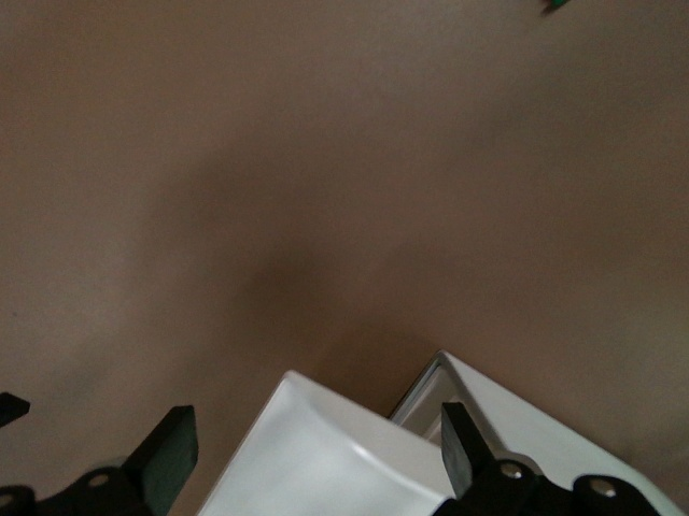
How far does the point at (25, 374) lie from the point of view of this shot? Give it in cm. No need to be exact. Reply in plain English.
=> In camera coordinates, the point at (25, 374) has a depth of 50 cm.
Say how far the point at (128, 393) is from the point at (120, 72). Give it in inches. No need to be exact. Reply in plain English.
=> The vector from the point at (128, 393) to the point at (120, 72) has a length of 15 in.
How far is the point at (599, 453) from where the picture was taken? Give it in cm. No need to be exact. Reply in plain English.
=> The z-distance from the camera to the point at (599, 453) is 55 cm.
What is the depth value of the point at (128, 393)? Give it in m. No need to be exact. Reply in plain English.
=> The estimated depth of the point at (128, 393) from the camera is 0.51 m.
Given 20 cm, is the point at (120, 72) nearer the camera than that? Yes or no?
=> no
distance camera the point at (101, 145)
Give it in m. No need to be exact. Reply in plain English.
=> From where the picture was taken, the point at (101, 145) is about 0.44 m away.
